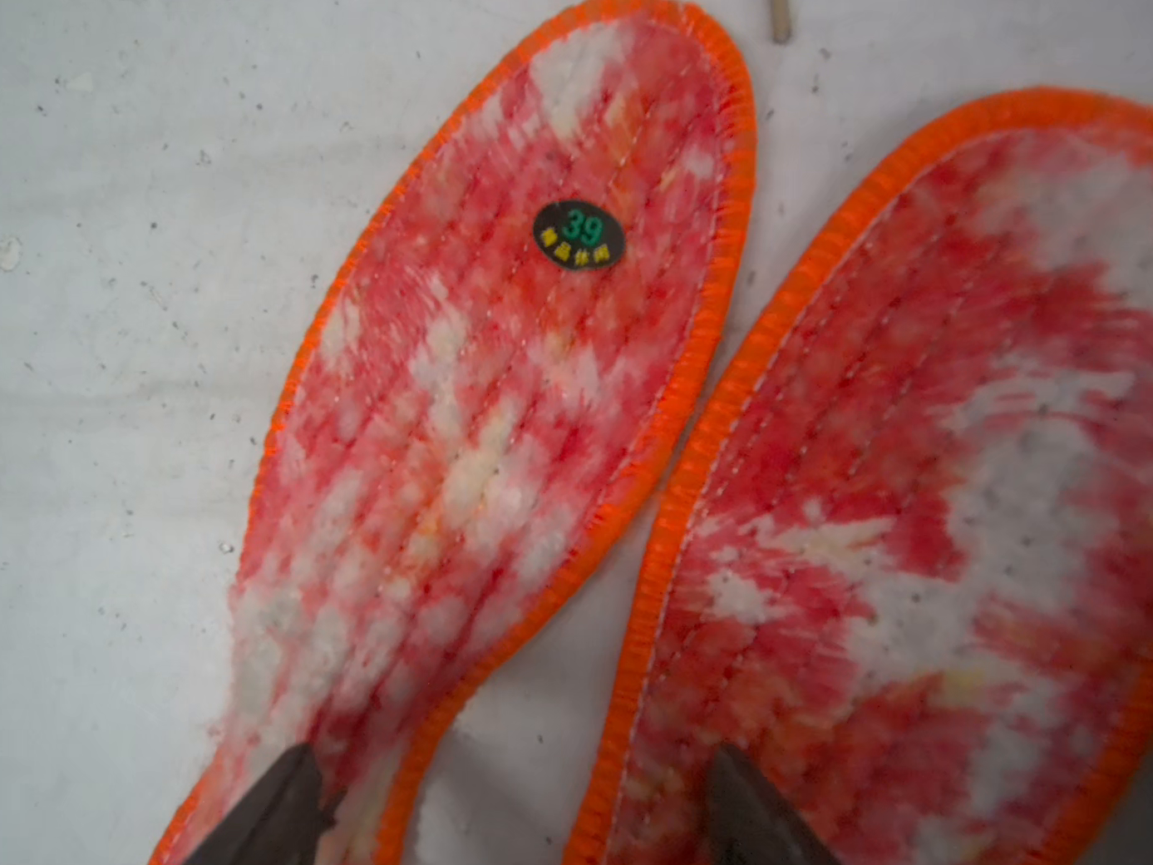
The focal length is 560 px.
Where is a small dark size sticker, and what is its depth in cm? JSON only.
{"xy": [578, 231], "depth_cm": 10.7}
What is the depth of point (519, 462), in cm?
10.5
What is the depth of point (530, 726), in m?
0.11
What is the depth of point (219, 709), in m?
0.12
